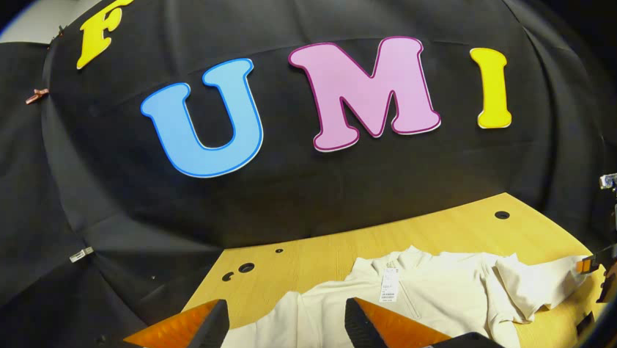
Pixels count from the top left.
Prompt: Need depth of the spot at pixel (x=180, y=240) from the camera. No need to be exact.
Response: 73 cm

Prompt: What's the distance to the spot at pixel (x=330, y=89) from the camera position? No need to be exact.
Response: 54 cm

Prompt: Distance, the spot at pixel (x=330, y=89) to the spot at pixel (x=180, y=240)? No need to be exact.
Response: 75 cm

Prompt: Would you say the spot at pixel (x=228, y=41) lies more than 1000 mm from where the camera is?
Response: no

